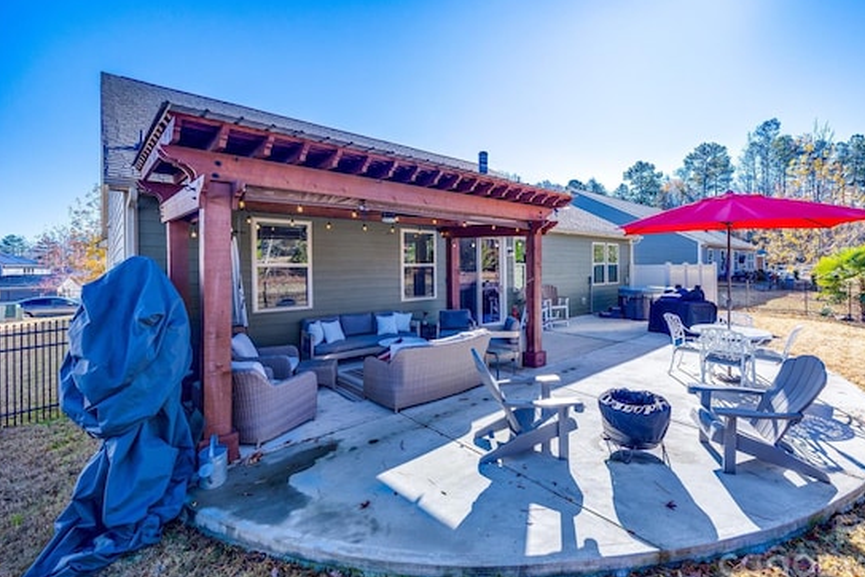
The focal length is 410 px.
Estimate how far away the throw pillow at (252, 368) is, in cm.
416.0
